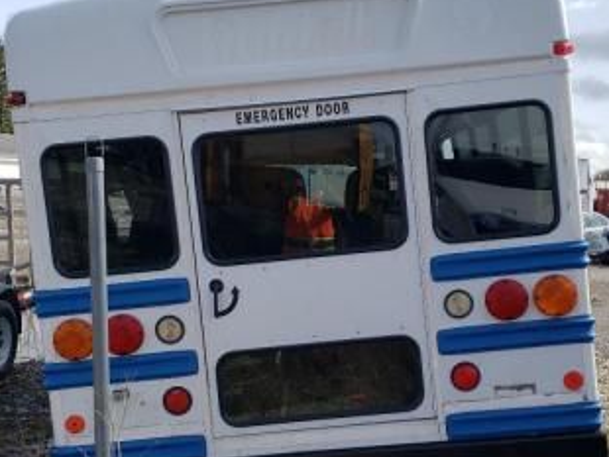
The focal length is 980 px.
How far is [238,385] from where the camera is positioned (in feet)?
15.3

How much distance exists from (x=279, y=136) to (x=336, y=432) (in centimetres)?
143

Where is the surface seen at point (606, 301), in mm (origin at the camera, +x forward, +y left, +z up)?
(17512, -5410, -1305)

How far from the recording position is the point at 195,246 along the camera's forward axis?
4645mm

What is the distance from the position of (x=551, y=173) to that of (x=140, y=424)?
2263 mm

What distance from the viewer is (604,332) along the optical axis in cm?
1350

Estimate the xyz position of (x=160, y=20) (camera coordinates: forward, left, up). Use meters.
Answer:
(4.58, 0.67, 0.96)

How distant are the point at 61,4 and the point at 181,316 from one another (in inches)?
61.5

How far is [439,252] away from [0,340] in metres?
6.46

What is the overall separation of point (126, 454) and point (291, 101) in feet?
6.08

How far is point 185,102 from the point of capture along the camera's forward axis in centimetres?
462

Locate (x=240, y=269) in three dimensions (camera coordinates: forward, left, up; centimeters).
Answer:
(464, 30, -20)

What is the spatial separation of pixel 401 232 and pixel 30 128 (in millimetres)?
1811

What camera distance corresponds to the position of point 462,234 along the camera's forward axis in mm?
4567

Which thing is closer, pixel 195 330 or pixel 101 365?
pixel 101 365

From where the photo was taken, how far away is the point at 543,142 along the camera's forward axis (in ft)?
14.8

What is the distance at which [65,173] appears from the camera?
469 centimetres

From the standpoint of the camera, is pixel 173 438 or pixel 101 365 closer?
pixel 101 365

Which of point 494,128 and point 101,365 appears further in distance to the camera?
point 494,128

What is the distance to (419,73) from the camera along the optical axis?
4.55 m

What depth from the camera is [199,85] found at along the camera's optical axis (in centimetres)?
459
